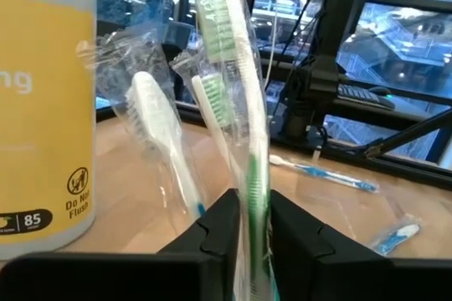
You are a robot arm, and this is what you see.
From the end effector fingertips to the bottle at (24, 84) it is 156 millimeters.
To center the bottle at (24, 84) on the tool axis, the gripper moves 133 millimeters to the left and 39 millimeters up.
